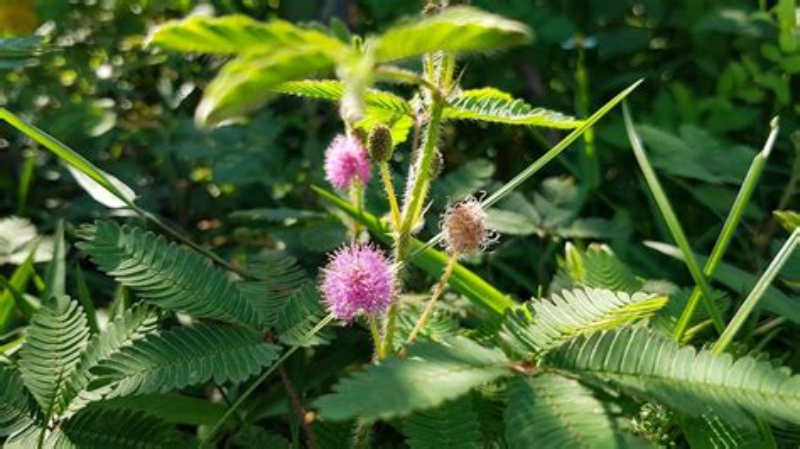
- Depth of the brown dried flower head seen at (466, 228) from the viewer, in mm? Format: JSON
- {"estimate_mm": 375}
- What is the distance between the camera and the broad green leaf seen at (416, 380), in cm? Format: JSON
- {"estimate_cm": 33.0}
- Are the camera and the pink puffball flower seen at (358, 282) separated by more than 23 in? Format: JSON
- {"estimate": false}
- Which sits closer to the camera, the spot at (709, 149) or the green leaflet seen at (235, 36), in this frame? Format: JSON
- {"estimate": "green leaflet seen at (235, 36)"}
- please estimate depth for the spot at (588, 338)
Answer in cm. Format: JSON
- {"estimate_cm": 36.1}
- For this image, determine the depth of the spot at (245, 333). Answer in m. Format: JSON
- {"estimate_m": 0.400}
